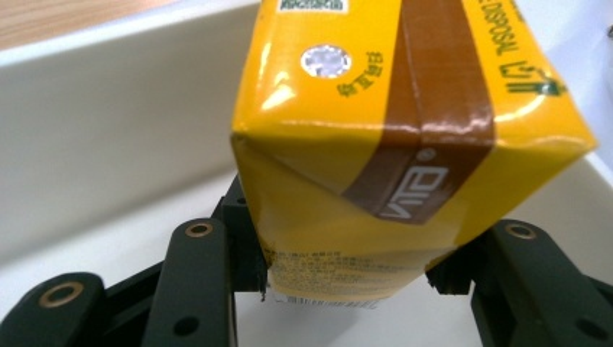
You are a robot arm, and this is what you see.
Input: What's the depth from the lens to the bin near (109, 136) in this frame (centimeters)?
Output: Depth: 10.2 cm.
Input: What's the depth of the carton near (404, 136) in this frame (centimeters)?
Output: Depth: 4.0 cm.
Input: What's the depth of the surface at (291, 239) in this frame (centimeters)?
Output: Depth: 6.5 cm.
